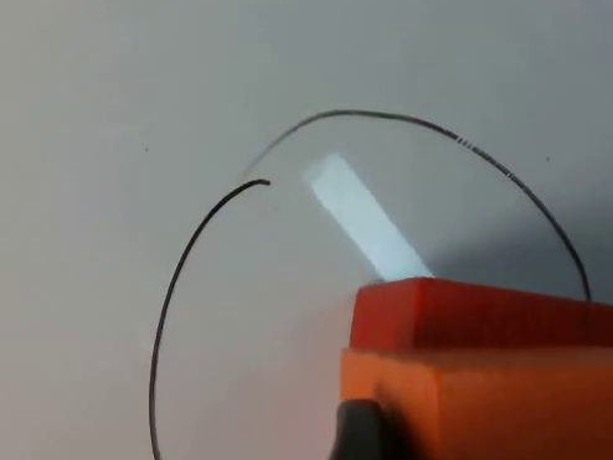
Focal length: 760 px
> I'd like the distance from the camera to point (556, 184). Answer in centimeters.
23 centimeters.
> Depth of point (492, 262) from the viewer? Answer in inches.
9 inches.
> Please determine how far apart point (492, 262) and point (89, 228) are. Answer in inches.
4 inches.
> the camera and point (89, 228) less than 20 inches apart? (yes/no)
Yes.
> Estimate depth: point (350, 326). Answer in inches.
8 inches.
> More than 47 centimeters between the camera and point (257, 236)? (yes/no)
No.
